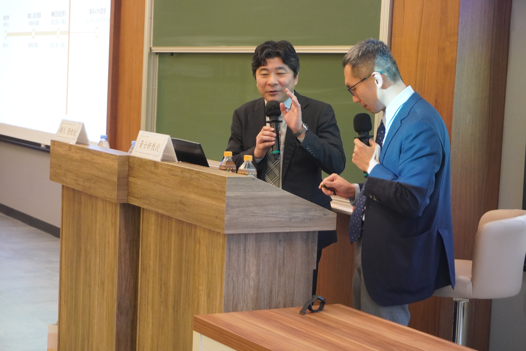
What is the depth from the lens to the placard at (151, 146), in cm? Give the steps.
Edges: (131, 153), (177, 160)
True span parallel to the image plane ≈ 19.5 cm
Apparent span = √((177 - 131)² + (160 - 153)²) = 47 px
Focal length ≈ 1090 px
Distance from the camera = focal length × true span / apparent span = 1090 × 19.5 / 47 = 452.2 cm
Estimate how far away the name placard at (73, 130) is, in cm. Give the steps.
Edges: (54, 137), (87, 137)
True span parallel to the image plane ≈ 15.8 cm
Apparent span = 87 - 54 = 33 px
Distance from the camera = focal length × true span / apparent span = 1090 × 15.8 / 33 = 521.9 cm
